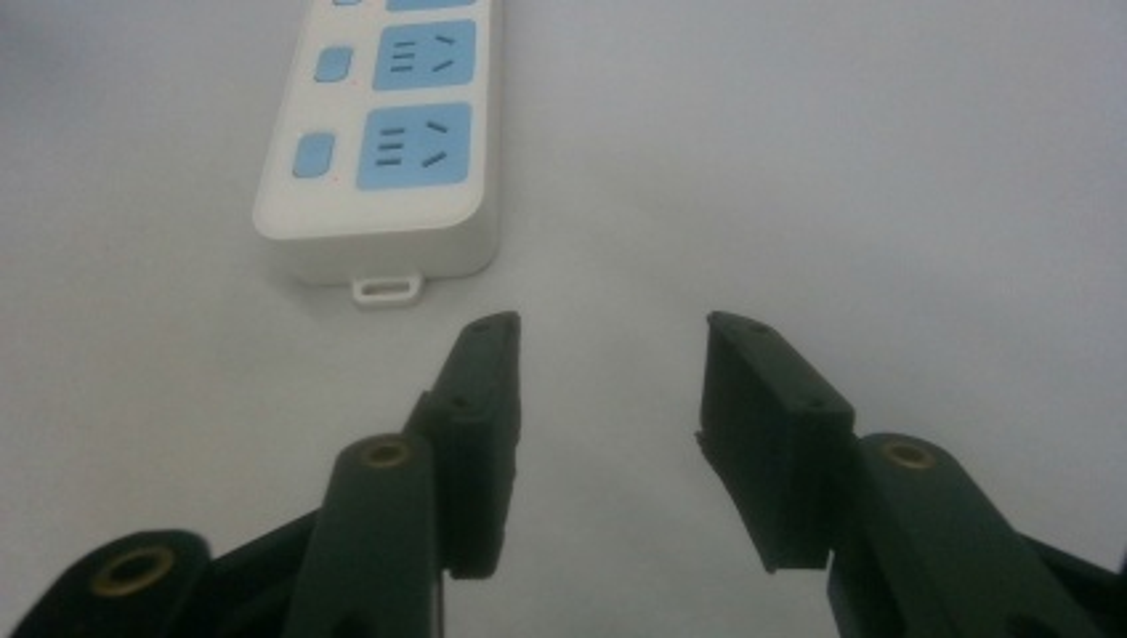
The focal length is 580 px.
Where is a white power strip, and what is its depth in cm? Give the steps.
Position in the image: (378, 190)
Edge pixels: (268, 148), (494, 154)
Apparent size = √((494 − 268)² + (154 − 148)²) = 226 px
Real size ≈ 7.4 cm
Distance from the camera = focal length × real size ÷ apparent size = 580 × 7.4 ÷ 226 = 19.0 cm
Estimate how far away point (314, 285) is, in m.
0.191
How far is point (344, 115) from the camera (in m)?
0.189
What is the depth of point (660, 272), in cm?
18.9
